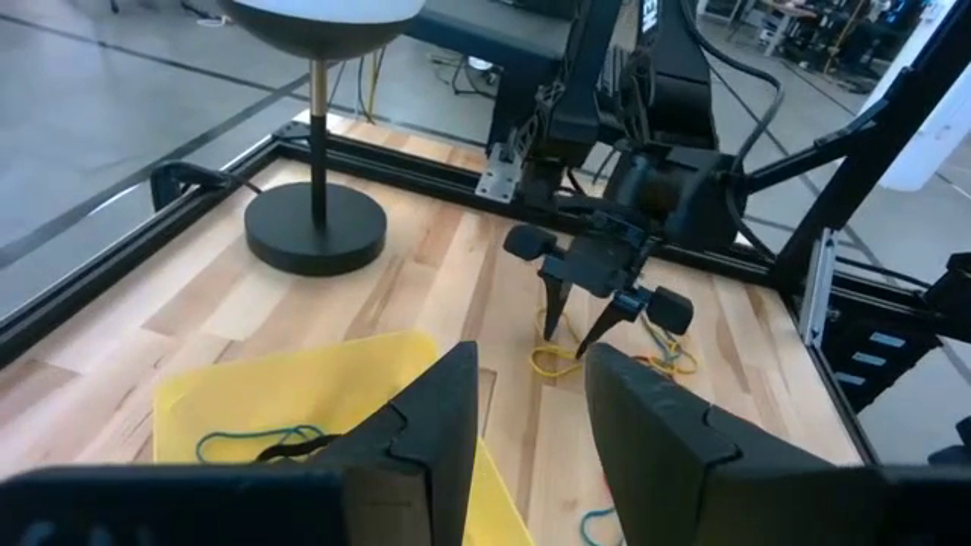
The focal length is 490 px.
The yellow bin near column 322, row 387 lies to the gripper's left.
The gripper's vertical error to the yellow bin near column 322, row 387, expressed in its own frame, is 15.6 centimeters down.
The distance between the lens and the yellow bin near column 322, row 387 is 38.3 centimeters.
